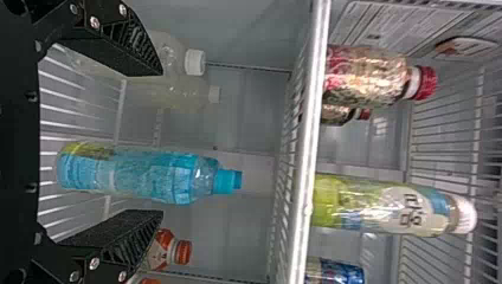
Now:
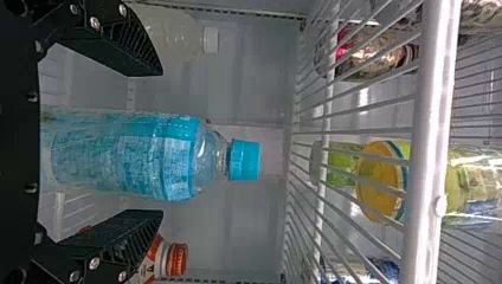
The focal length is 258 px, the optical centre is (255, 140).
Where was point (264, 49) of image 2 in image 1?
[260, 93]
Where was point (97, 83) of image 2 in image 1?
[134, 120]
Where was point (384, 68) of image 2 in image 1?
[338, 116]
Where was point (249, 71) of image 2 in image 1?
[248, 110]
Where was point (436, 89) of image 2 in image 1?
[305, 151]
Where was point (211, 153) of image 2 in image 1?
[202, 176]
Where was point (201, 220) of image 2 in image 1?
[206, 227]
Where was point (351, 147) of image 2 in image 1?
hidden
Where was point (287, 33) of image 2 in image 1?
[278, 82]
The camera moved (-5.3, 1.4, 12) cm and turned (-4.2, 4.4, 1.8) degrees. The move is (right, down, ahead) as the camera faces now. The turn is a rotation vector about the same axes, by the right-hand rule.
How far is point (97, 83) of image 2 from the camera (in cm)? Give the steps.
In image 1: (134, 120)
Lens distortion: small
Corrected for the turn = (134, 120) rotated by (4.2, -4.4, -1.8) degrees = (107, 104)
Parallax in y = 104 − 83 = 21 px
Pixels from centre = 104 − 140 = -36 px
Depth = (focal length × move down − pixels from centre × move ahead) / parallax = (258 × 1.4 − (-36) × 12) / 21 = (361.2 − (-432)) / 21 = 793.2 / 21 = 37.8 cm
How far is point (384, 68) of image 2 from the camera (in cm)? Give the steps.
In image 1: (338, 116)
Lens distortion: small
Corrected for the turn = (338, 116) rotated by (4.2, -4.4, -1.8) degrees = (316, 95)
Parallax in x = 316 − 384 = -68 px
Pixels from centre = 316 − 255 = 61 px
Depth = (focal length × move right − pixels from centre × move ahead) / parallax = (258 × (-5.3) − 61 × 12) / (-68) = (-1367.4 − 732) / (-68) = -2099.4 / (-68) = 30.9 cm
